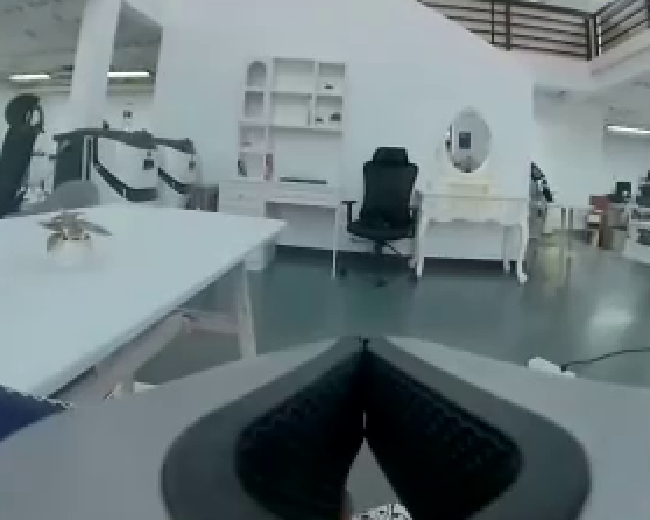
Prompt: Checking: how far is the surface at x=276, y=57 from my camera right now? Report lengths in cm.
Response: Looks like 269.9 centimeters.

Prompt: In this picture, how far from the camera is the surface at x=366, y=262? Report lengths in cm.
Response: About 321.3 centimeters.

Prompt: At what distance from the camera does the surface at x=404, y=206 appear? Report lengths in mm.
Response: About 2881 millimeters.

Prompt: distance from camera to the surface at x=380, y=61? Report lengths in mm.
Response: Roughly 2753 millimeters from the viewpoint.

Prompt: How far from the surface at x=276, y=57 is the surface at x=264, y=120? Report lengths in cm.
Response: That's roughly 57.6 centimeters.

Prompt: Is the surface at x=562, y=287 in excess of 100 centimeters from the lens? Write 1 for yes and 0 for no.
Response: 1

